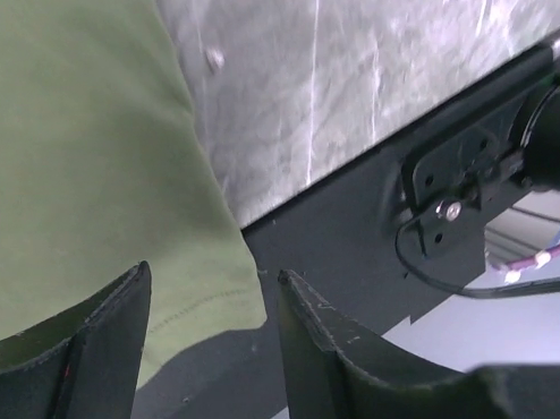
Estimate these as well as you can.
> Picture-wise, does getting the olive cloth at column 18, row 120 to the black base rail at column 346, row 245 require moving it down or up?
down
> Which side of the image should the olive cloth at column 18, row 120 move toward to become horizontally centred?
right
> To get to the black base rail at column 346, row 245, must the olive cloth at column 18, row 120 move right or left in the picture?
right
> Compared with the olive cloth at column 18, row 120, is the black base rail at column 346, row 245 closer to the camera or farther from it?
farther
